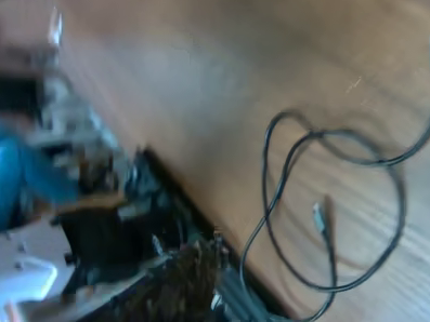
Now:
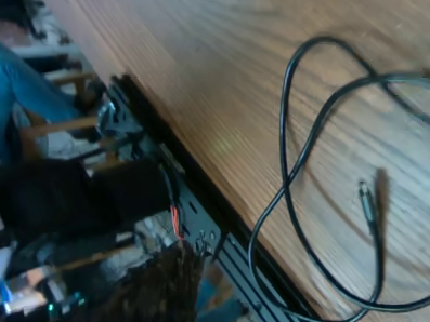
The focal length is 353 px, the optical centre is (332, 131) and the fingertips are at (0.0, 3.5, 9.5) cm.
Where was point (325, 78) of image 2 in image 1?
[289, 140]
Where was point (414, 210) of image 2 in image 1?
[348, 219]
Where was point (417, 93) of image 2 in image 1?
[340, 143]
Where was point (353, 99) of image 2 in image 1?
[307, 151]
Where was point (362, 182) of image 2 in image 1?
[316, 206]
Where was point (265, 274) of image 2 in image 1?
[253, 289]
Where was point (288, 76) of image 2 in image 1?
[266, 139]
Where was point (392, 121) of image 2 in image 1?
[330, 162]
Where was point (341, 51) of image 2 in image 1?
[297, 121]
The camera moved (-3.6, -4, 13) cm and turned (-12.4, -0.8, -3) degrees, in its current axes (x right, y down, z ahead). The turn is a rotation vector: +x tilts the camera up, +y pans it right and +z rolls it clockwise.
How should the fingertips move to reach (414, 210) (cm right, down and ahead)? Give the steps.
In image 1: (348, 219)
Lens distortion: small
With the camera's turn undone = (348, 219) rotated by (12.4, 0.8, 3) degrees = (350, 142)
Parallax in y = 142 - 210 = -68 px
Pixels from centre = 142 - 131 = 11 px
Depth = (focal length * move down - pixels from centre * move ahead) / parallax = (353 * (-4) - 11 * 13) / (-68) = (-1412 - 143) / (-68) = -1555 / (-68) = 22.9 cm
Right of the camera = (x - centre x) * depth / focal length = (414 - 332) * 22.9 / 353 = 5.3 cm
Down from the camera = (y - centre y) * depth / focal length = (210 - 131) * 22.9 / 353 = 5.1 cm
Offset = (right, down, depth) - fingertips = (5.3, 5.1, 22.9) - (0.0, 3.5, 9.5) = (5.3, 1.6, 13.4) cm
If I closed now, would that point be between the fingertips? no
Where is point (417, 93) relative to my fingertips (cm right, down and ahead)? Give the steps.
In image 1: (340, 143)
Lens distortion: small
With the camera's turn undone = (340, 143) rotated by (12.4, 0.8, 3) degrees = (346, 66)
Parallax in x = 346 - 417 = -71 px
Pixels from centre = 346 - 332 = 14 px
Depth = (focal length * move right - pixels from centre * move ahead) / parallax = (353 * (-3.6) - 14 * 13) / (-71) = (-1270.8 - 182) / (-71) = -1452.8 / (-71) = 20.5 cm
Right of the camera = (x - centre x) * depth / focal length = (417 - 332) * 20.5 / 353 = 4.9 cm
Down from the camera = (y - centre y) * depth / focal length = (93 - 131) * 20.5 / 353 = -2.2 cm
Offset = (right, down, depth) - fingertips = (4.9, -2.2, 20.5) - (0.0, 3.5, 9.5) = (4.9, -5.7, 11.0) cm
If I closed now, would that point be between the fingertips? no
